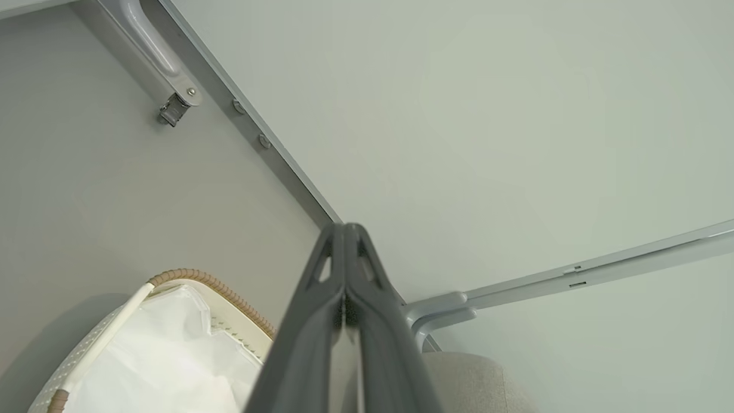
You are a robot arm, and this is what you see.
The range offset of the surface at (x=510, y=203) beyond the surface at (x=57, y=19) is 0.26 m.
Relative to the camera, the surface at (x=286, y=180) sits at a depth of 0.85 m.
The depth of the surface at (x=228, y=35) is 0.64 m.
